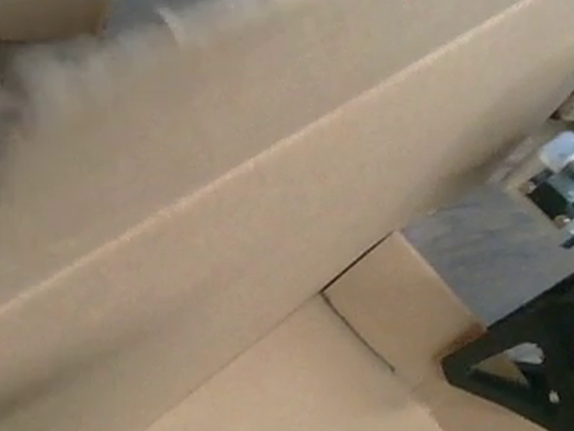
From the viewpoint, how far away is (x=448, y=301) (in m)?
0.38

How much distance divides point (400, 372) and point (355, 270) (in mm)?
65

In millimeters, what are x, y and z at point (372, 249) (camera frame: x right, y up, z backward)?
(42, -18, -382)

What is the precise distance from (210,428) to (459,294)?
190 mm

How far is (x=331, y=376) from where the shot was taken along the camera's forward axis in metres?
0.40

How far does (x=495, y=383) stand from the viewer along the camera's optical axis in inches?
13.97

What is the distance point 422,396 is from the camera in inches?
16.12

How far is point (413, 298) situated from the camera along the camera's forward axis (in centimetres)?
38.8

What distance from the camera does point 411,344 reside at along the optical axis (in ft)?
1.31

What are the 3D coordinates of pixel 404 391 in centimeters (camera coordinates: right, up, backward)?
(6.4, -9.8, -41.1)

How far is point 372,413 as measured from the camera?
1.300ft

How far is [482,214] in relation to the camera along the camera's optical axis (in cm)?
50.7

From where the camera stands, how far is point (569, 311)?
317mm

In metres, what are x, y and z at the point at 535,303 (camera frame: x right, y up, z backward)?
(0.108, -0.040, -0.338)
